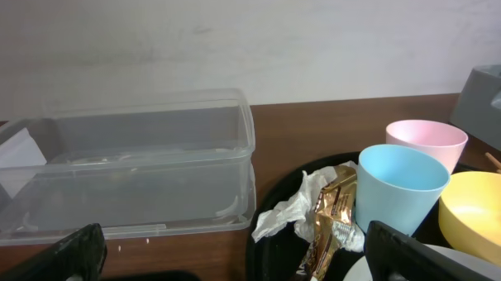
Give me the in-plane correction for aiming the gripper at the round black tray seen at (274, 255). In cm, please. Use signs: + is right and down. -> (+3.8, +15.4)
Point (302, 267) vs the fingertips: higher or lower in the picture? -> Lower
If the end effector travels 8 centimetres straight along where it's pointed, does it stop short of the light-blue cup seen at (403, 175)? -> Yes
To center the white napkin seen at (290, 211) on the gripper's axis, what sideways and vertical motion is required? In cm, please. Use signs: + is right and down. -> (+5.7, +12.0)
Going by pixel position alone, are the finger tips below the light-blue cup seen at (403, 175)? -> Yes
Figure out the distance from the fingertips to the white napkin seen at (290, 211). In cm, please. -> 20.4
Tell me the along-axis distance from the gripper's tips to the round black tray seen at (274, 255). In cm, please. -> 12.5
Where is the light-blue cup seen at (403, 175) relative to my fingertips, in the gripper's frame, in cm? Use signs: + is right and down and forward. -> (+18.4, +9.1, +17.9)
